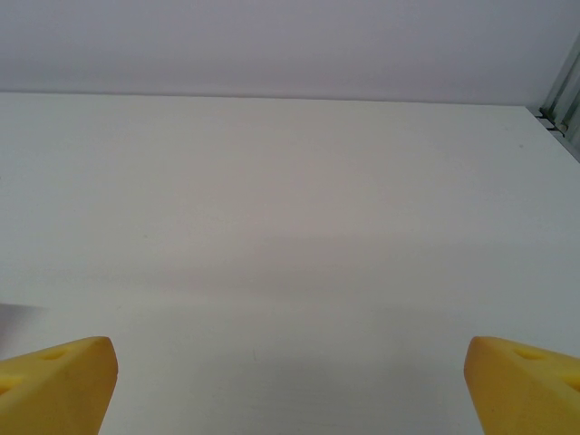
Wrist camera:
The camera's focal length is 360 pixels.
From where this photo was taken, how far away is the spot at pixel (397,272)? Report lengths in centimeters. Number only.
22.4
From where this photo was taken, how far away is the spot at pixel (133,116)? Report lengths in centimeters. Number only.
39.0
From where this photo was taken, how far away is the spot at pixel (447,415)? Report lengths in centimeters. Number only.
16.2
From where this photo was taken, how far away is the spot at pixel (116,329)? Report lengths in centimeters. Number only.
19.7
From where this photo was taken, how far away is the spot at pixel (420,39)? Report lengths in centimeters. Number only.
41.0
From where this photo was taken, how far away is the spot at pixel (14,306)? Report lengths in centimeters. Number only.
20.8
